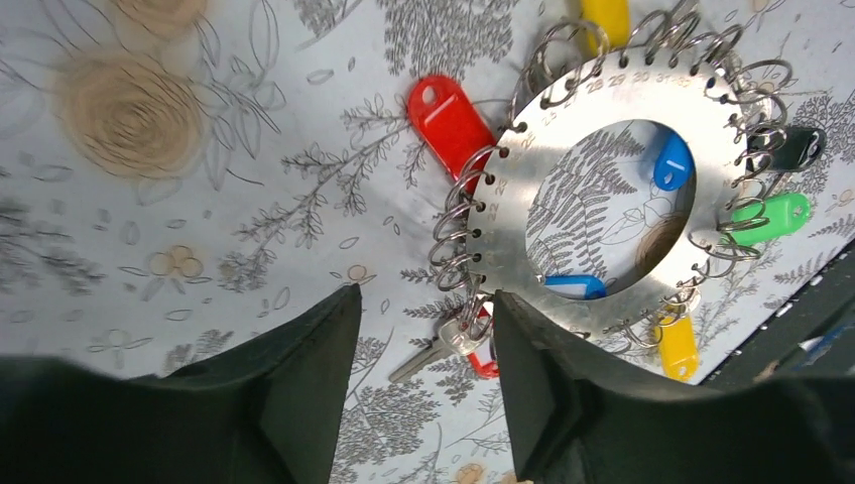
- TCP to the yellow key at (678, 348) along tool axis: 3.2 cm
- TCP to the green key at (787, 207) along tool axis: 7.4 cm
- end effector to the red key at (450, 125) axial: 5.4 cm
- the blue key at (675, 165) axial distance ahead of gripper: 6.8 cm
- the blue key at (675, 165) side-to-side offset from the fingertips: right 11.1 cm
